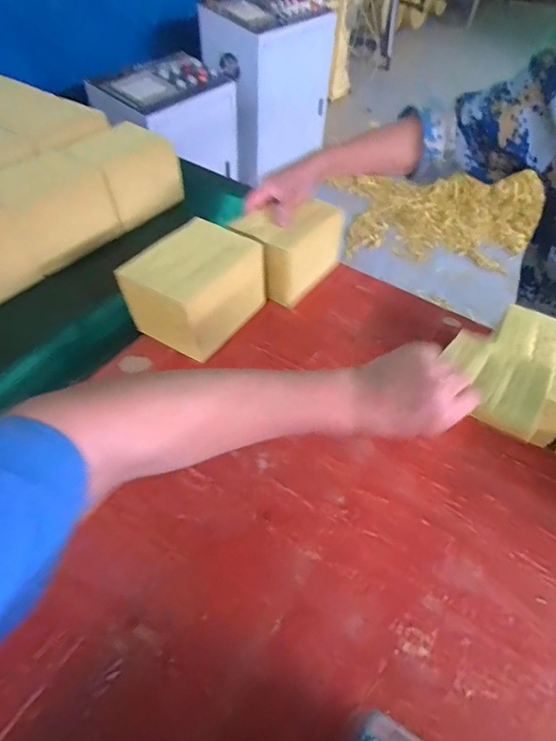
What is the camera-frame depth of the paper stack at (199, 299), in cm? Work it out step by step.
Edge pixels: (138, 330), (261, 245)
Real size parallel to the image plane ≈ 22.0 cm
Apparent size = √((261 - 138)² + (330 - 245)²) = 150 px
Focal length ≈ 430 px
Depth = focal length · real size / apparent size = 430 · 22.0 / 150 = 63.1 cm
